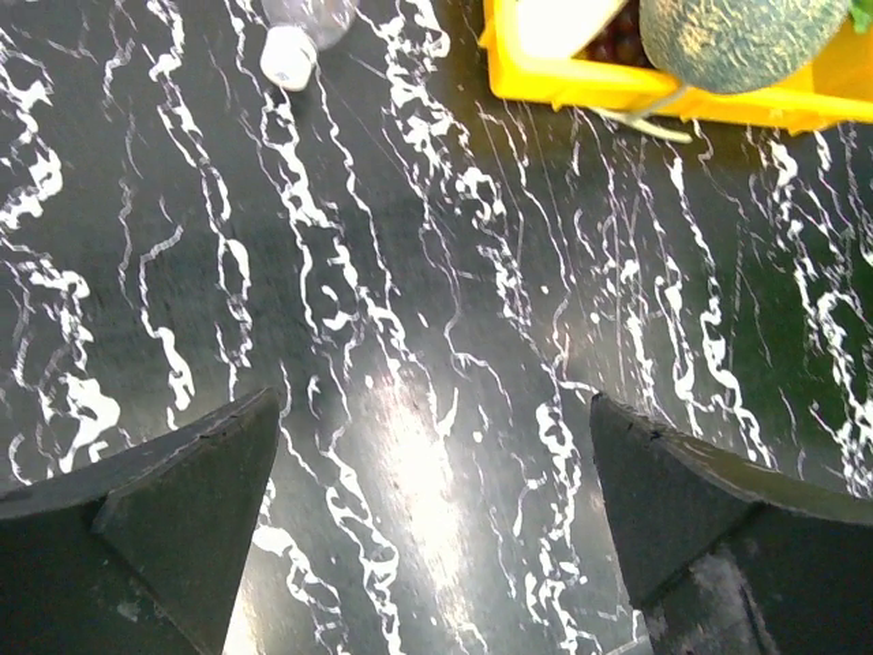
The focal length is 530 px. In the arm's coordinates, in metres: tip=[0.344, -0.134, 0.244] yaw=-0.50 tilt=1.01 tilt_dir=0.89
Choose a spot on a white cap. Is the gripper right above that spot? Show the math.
White cap: pixel (289, 55)
Going straight down, the gripper lands at: (342, 398)
Error right in the picture ≈ -0.046 m
Error up in the picture ≈ 0.214 m
Picture right, in the arm's axes = (cos(yaw), sin(yaw)) = (cos(-0.50), sin(-0.50)) = (0.878, -0.479)
Picture up, in the arm's axes = (-sin(yaw), cos(yaw)) = (0.479, 0.878)
Move = error right * picture right + error up * picture up = -0.046 * (0.878, -0.479) + 0.214 * (0.479, 0.878) = (0.062, 0.210) m
Goal = tip + move = (0.344, -0.134) + (0.062, 0.210) = (0.406, 0.076) m
Distance to move = sqrt(0.062^2 + 0.210^2) = 0.219 m
Lined up (within 0.02 m)? 0.219 >= 0.02, so no
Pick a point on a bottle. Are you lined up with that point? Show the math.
Bottle: pixel (304, 26)
Going straight down, the gripper lands at: (342, 398)
Error right in the picture ≈ -0.038 m
Error up in the picture ≈ 0.236 m
Picture right, in the arm's axes = (cos(yaw), sin(yaw)) = (cos(-0.50), sin(-0.50)) = (0.878, -0.479)
Picture up, in the arm's axes = (-sin(yaw), cos(yaw)) = (0.479, 0.878)
Move = error right * picture right + error up * picture up = -0.038 * (0.878, -0.479) + 0.236 * (0.479, 0.878) = (0.080, 0.225) m
Goal = tip + move = (0.344, -0.134) + (0.080, 0.225) = (0.424, 0.091) m
Distance to move = sqrt(0.080^2 + 0.225^2) = 0.239 m
Lined up (within 0.02 m)? 0.239 >= 0.02, so no
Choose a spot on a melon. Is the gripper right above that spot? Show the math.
Melon: pixel (723, 47)
Going straight down, the gripper lands at: (342, 398)
Error right in the picture ≈ 0.204 m
Error up in the picture ≈ 0.212 m
Picture right, in the arm's axes = (cos(yaw), sin(yaw)) = (cos(-0.50), sin(-0.50)) = (0.878, -0.479)
Picture up, in the arm's axes = (-sin(yaw), cos(yaw)) = (0.479, 0.878)
Move = error right * picture right + error up * picture up = 0.204 * (0.878, -0.479) + 0.212 * (0.479, 0.878) = (0.281, 0.088) m
Goal = tip + move = (0.344, -0.134) + (0.281, 0.088) = (0.625, -0.046) m
Distance to move = sqrt(0.281^2 + 0.088^2) = 0.294 m
Lined up (within 0.02 m)? 0.294 >= 0.02, so no
